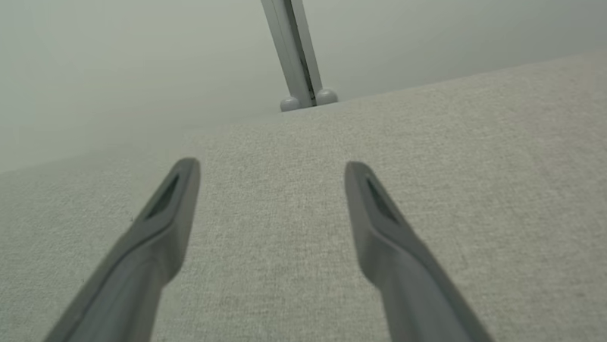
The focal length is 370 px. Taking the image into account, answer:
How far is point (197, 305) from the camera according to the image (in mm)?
219

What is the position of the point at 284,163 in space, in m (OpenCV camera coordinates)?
(-0.017, -0.007, 0.316)

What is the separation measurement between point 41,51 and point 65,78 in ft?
0.216

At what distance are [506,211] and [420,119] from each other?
0.409 feet

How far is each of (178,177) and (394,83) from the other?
624 mm

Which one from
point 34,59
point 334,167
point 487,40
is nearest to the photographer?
point 334,167

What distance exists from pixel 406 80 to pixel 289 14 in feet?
0.771

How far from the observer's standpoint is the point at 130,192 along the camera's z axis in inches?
13.33

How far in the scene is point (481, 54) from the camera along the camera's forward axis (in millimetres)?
621

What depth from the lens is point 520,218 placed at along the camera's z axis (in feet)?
0.712

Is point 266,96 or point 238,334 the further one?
point 266,96

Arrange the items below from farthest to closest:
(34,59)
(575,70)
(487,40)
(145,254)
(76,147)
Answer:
1. (76,147)
2. (34,59)
3. (487,40)
4. (575,70)
5. (145,254)

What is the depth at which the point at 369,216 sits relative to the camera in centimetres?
8.7

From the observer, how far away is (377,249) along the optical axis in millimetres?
82

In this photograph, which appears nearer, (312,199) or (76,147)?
(312,199)

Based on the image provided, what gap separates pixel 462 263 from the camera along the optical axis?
0.203 meters

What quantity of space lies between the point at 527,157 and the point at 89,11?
709mm

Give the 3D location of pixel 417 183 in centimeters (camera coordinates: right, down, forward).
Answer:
(7.7, 0.8, 25.8)

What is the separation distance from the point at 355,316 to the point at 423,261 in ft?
0.427

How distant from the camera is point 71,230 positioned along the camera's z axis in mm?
313

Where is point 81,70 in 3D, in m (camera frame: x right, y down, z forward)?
(-0.443, -0.200, 0.698)

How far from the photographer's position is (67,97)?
0.738 metres

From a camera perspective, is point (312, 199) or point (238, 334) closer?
point (238, 334)
